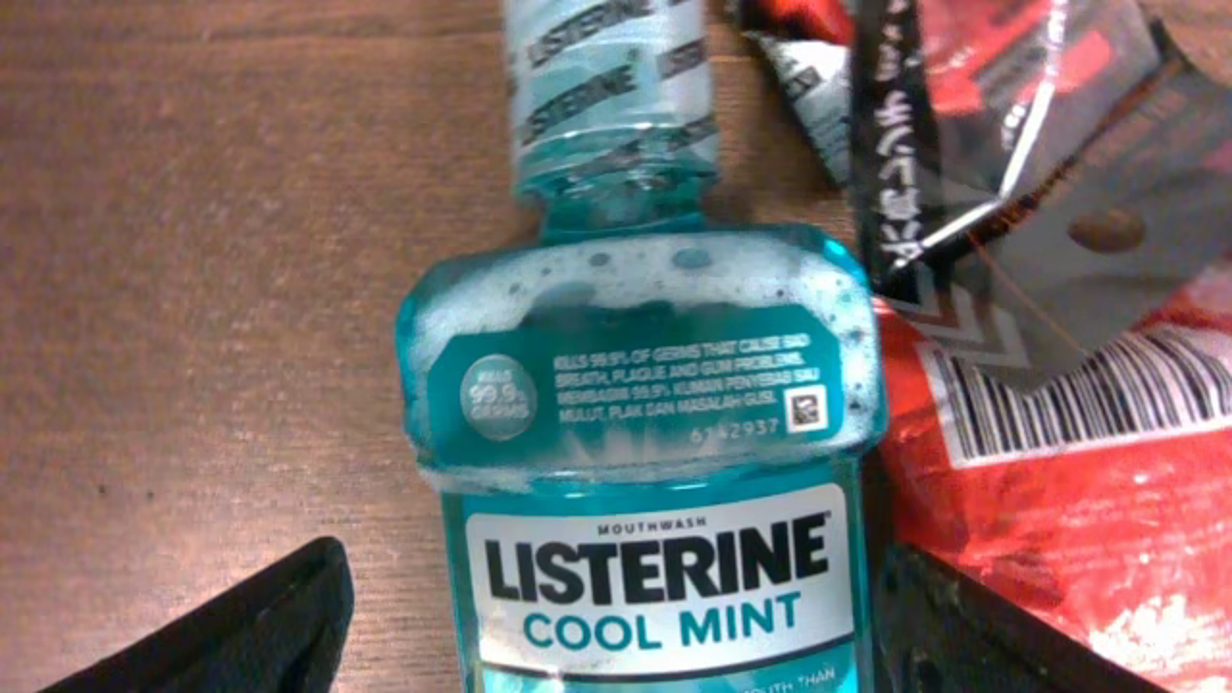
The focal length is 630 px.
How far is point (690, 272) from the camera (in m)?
0.08
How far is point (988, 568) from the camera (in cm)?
9.3
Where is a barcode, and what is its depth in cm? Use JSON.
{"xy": [1148, 391], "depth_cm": 9.1}
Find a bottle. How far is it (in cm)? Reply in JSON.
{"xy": [640, 359], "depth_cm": 8.2}
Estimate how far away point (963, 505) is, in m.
0.10
